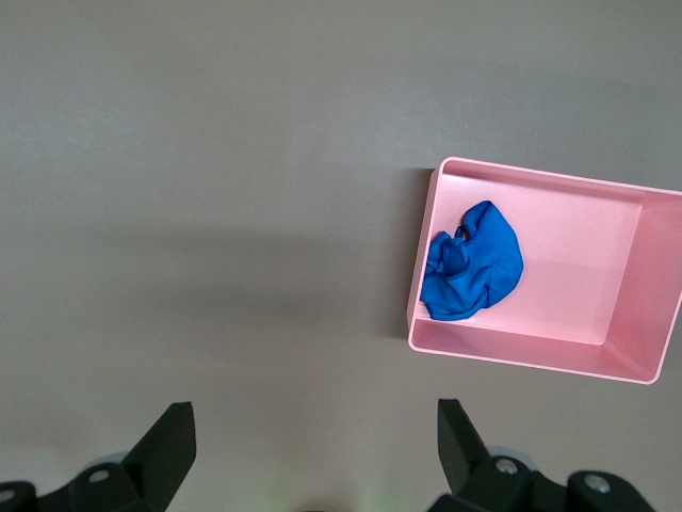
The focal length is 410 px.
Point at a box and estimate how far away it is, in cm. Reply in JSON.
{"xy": [590, 309], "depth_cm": 61.0}
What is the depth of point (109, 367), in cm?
65.1
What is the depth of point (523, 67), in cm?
55.3
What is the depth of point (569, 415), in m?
0.643
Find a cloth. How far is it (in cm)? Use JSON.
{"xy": [474, 267], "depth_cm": 57.5}
